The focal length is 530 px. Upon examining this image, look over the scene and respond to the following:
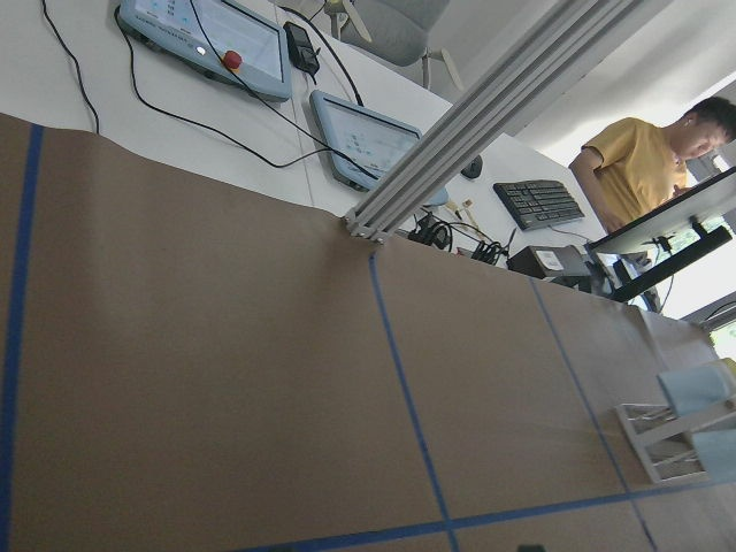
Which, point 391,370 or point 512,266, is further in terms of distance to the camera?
point 512,266

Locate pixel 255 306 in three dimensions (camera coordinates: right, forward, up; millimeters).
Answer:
(-119, 567, -29)

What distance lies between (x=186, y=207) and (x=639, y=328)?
1027mm

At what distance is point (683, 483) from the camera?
0.92 m

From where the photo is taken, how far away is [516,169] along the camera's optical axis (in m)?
1.57

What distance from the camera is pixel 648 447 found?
908 millimetres

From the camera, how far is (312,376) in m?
0.56

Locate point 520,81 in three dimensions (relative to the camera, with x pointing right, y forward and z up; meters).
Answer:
(0.159, 0.561, 0.208)

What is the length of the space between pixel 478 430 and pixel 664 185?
1963 mm

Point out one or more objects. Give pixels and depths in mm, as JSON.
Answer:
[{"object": "person", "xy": [644, 151], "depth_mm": 2186}]

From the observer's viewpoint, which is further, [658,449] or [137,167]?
[658,449]

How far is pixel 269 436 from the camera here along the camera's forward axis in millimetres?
495

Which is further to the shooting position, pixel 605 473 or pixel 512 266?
pixel 512 266

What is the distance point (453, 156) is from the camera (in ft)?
2.08

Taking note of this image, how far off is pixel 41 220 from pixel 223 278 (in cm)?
17.1

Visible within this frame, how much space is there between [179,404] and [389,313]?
30.7 centimetres

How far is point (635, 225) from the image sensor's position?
1.12 meters

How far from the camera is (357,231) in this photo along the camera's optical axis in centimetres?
72.3
